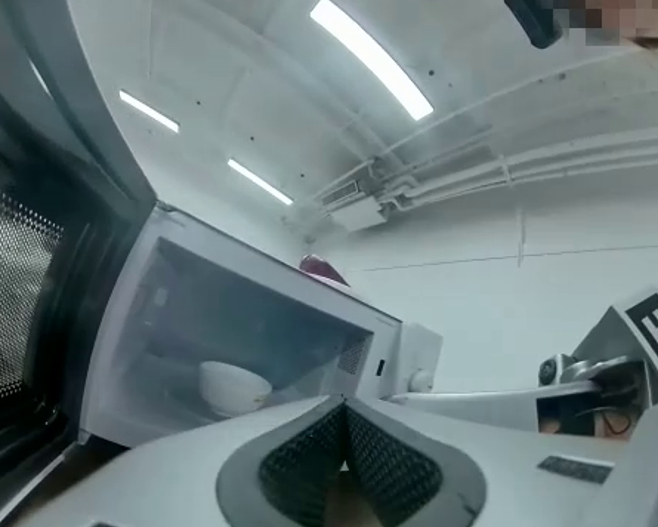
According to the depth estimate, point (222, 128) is 3.4 m from the camera.
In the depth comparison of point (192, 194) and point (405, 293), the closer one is point (405, 293).
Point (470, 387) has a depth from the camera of 1.4 m.
